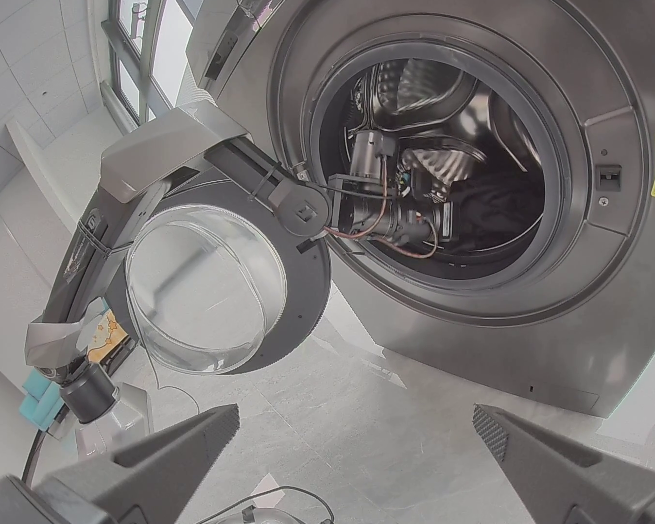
farther object (point (508, 265) | point (143, 252)): point (143, 252)
larger camera distance point (347, 484) or point (484, 272): point (347, 484)
point (407, 435) observed depth (centimeters): 46.1
depth at point (259, 183) (centimeters): 24.3
